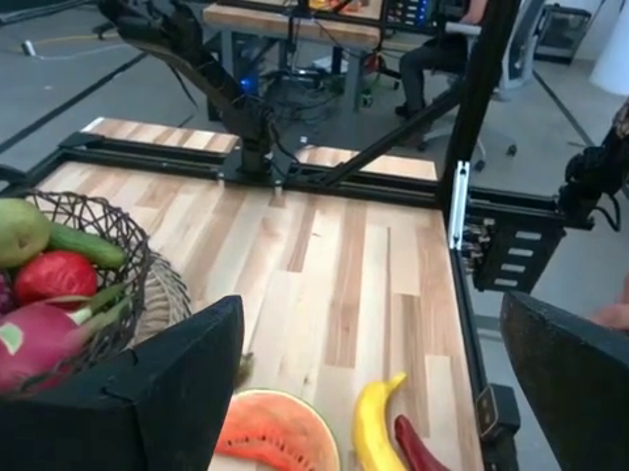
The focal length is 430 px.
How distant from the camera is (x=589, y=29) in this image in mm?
4625

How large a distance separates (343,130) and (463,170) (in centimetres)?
210.2

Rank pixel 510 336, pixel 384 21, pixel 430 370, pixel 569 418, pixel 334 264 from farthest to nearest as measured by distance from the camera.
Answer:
1. pixel 384 21
2. pixel 334 264
3. pixel 430 370
4. pixel 510 336
5. pixel 569 418

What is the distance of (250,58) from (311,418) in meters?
2.270

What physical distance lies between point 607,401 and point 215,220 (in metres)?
0.690

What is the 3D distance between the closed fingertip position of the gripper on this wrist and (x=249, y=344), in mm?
449

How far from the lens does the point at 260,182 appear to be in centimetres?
79.9

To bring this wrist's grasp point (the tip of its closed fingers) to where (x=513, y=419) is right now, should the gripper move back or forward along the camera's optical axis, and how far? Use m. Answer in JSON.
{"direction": "forward", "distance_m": 0.307}

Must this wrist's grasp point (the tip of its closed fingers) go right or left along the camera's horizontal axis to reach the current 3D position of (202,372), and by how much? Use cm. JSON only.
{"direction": "left", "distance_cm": 3.6}

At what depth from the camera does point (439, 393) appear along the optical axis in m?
0.495

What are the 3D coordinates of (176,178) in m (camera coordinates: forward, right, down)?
(0.808, -0.258, -0.107)

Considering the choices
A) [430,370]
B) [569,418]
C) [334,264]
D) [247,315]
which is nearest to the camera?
[569,418]

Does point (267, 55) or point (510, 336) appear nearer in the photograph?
point (510, 336)

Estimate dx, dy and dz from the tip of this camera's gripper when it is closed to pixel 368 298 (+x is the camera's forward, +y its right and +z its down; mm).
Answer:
(497, 63, 71)

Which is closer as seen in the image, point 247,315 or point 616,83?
point 247,315

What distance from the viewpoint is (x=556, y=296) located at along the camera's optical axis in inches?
74.12

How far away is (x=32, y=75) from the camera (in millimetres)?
3156

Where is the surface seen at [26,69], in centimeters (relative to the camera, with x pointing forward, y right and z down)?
(322.9, -213.4, -123.1)

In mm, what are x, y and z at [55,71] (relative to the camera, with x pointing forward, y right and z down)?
(3255, -1939, -1234)

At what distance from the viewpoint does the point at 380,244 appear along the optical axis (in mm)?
704

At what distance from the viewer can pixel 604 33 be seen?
4.595 metres

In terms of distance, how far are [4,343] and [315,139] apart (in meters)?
2.338

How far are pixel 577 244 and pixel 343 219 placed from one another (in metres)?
2.008

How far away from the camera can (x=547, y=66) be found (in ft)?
15.755

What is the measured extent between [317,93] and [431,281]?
2577 millimetres

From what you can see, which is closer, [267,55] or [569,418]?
[569,418]

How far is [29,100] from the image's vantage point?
2.859m
